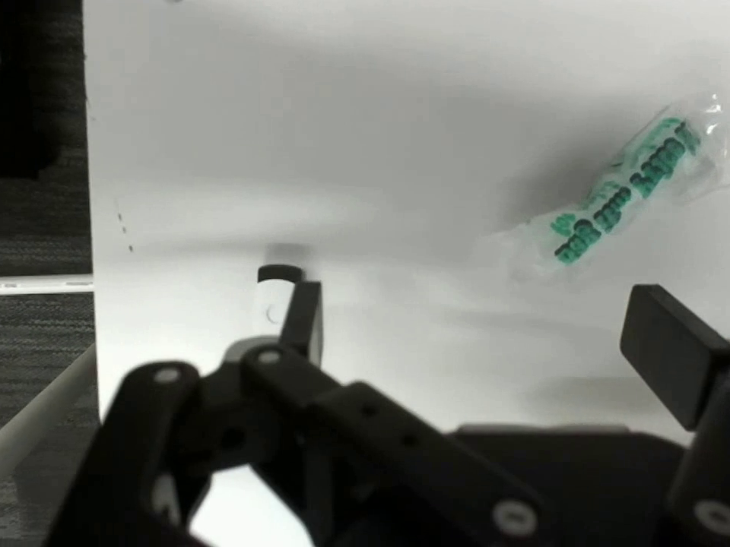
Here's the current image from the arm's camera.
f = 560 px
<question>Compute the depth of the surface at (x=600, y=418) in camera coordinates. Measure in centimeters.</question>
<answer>Approximately 24.5 centimetres.</answer>
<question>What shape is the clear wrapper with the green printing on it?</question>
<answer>It is long and narrow, roughly a tube with crinkled, flattened ends.</answer>
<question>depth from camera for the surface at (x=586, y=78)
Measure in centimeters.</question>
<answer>Approximately 21.7 centimetres.</answer>
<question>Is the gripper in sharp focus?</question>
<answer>No, it looks rather blurry.</answer>
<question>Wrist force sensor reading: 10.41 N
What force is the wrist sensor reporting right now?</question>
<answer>10.41 N</answer>
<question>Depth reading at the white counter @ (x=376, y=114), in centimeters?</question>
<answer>Approximately 21.7 centimetres.</answer>
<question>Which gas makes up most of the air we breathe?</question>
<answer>Nitrogen</answer>
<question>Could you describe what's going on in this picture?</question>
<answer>A black robotic gripper reaches over a pale, flat surface. A clear plastic wrapper with green printing lies on the right, and a small white object with a dark end is partly hidden by the gripper on the left. Dark, textured flooring shows along the left edge.</answer>
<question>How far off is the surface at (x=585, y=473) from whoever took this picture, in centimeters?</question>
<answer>Approximately 8.5 centimetres.</answer>
